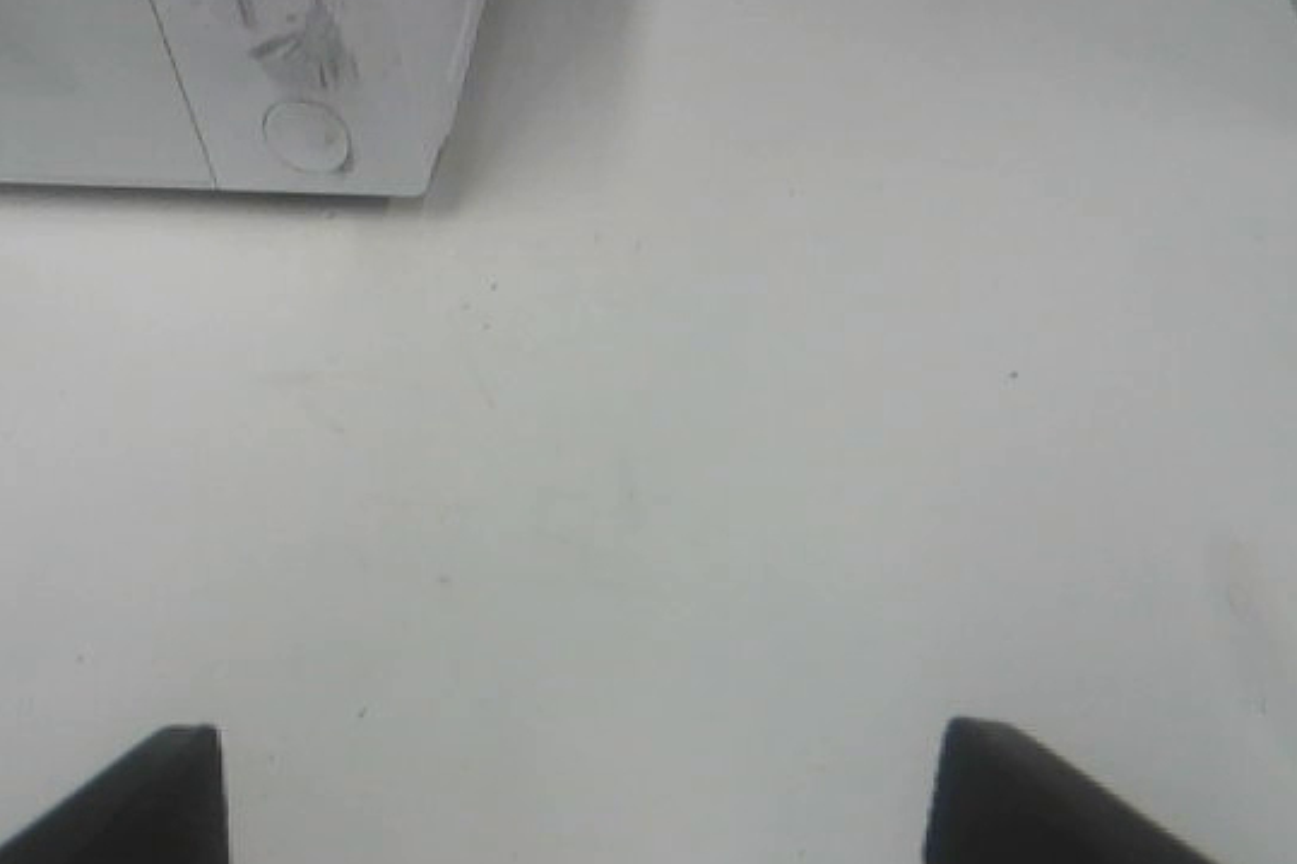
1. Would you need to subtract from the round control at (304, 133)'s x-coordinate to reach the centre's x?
no
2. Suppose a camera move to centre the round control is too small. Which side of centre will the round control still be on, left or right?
left
